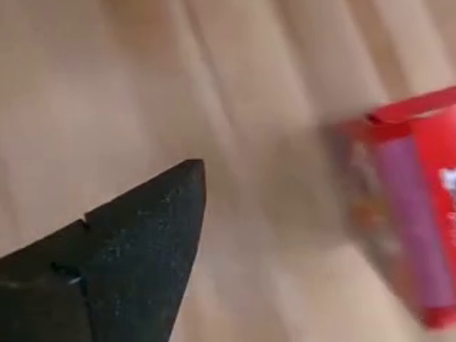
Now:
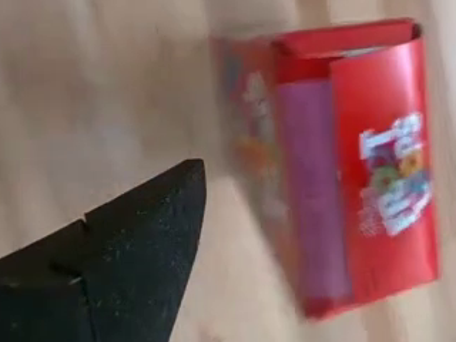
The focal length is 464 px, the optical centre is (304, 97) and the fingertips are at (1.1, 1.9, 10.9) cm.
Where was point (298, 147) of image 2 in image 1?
[397, 189]
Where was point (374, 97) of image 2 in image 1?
[447, 142]
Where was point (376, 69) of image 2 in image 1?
[445, 121]
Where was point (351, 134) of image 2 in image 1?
[434, 172]
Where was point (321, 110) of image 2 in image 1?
[409, 158]
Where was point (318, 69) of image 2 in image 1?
[401, 128]
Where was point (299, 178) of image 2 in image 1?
[401, 212]
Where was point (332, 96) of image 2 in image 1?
[415, 146]
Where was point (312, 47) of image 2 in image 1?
[396, 115]
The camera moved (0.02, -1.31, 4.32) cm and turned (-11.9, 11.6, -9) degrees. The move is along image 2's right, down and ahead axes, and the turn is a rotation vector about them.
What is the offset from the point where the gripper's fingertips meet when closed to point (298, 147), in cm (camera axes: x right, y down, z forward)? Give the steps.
In image 1: (397, 189)
Lens distortion: small
Corrected for the turn = (397, 189) rotated by (11.9, -11.6, 9) degrees = (294, 96)
Parallax in y = 96 - 147 = -51 px
Pixels from centre = 96 - 97 = -1 px
Depth = (focal length * move down - pixels from centre * move ahead) / parallax = (464 * (-1.31) - (-1) * 4.32) / (-51) = (-607.84 - (-4.32)) / (-51) = -603.52 / (-51) = 11.8 cm
Right of the camera = (x - centre x) * depth / focal length = (298 - 304) * 11.8 / 464 = -0.2 cm
Down from the camera = (y - centre y) * depth / focal length = (147 - 97) * 11.8 / 464 = 1.3 cm
Offset = (right, down, depth) - fingertips = (-0.2, 1.3, 11.8) - (1.1, 1.9, 10.9) = (-1.3, -0.6, 0.9) cm
Is that point where the fingertips would close? maybe
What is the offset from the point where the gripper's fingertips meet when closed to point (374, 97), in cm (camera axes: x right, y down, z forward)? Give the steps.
In image 1: (447, 142)
Lens distortion: small
Corrected for the turn = (447, 142) rotated by (11.9, -11.6, 9) degrees = (348, 59)
Parallax in y = 59 - 97 = -38 px
Pixels from centre = 59 - 97 = -38 px
Depth = (focal length * move down - pixels from centre * move ahead) / parallax = (464 * (-1.31) - (-38) * 4.32) / (-38) = (-607.84 - (-164.16)) / (-38) = -443.68 / (-38) = 11.7 cm
Right of the camera = (x - centre x) * depth / focal length = (374 - 304) * 11.7 / 464 = 1.8 cm
Down from the camera = (y - centre y) * depth / focal length = (97 - 97) * 11.7 / 464 = 0.0 cm
Offset = (right, down, depth) - fingertips = (1.8, 0.0, 11.7) - (1.1, 1.9, 10.9) = (0.7, -1.9, 0.8) cm
Is that point where the fingertips would close? maybe
